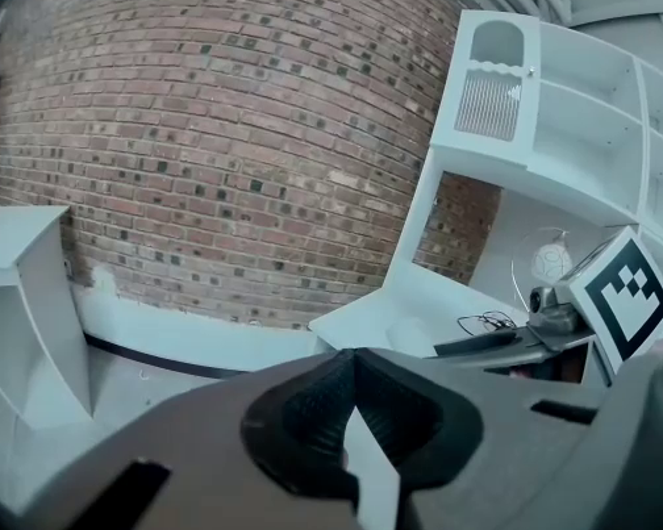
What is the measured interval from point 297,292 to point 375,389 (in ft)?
2.705

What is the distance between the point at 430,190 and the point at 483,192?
58.6cm

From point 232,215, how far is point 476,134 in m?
0.863

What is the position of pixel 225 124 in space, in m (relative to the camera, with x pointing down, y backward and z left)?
(-0.487, -0.571, 0.385)

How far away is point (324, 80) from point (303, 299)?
0.908 m

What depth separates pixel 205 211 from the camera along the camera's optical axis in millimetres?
675

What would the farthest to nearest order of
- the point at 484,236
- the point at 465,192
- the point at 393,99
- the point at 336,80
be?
the point at 484,236, the point at 465,192, the point at 393,99, the point at 336,80

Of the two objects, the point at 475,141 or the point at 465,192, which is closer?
the point at 475,141

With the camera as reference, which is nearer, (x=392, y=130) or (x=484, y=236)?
(x=392, y=130)

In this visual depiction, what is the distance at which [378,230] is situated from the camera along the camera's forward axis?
0.862 metres

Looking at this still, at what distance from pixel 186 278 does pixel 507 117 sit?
1.267 meters

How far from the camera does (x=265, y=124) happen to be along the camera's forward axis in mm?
602

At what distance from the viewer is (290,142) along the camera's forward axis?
2.119 ft

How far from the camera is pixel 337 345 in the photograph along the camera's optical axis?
0.360 meters

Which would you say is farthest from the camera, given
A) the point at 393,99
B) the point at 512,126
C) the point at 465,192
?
the point at 465,192

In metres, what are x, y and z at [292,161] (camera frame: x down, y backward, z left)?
(-0.380, -0.675, 0.148)

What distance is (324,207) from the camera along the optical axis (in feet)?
2.526

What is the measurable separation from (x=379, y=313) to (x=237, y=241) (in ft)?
1.928

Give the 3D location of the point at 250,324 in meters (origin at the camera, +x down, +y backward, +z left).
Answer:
(0.278, -0.898, 0.380)

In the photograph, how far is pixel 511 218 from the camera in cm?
92.4

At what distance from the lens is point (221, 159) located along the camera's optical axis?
0.618 m

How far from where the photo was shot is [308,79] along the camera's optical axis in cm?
56.1

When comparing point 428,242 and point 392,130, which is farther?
point 428,242
